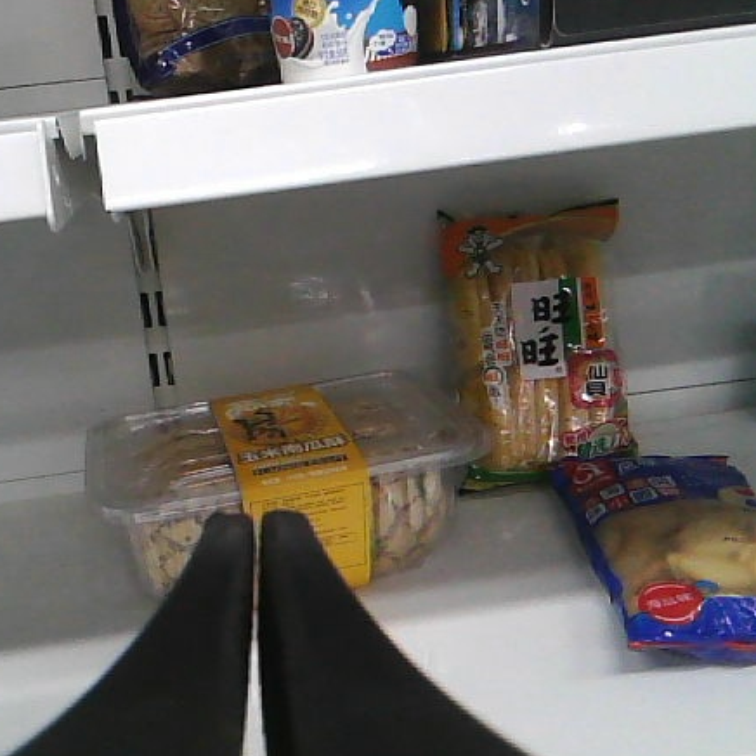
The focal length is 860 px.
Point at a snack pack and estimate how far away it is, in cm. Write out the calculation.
Location: (540, 370)
Endpoints: (527, 217), (548, 466)
Size in the image = sqrt((548 - 527)**2 + (466 - 217)**2) = 250 px
True size ~ 18.1 cm
Depth = focal length * true size / size in the image = 860 * 18.1 / 250 = 62.3 cm
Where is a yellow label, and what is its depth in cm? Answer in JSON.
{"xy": [297, 462], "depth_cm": 48.7}
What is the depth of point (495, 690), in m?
0.43
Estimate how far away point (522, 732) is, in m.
0.40
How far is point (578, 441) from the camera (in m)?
0.61
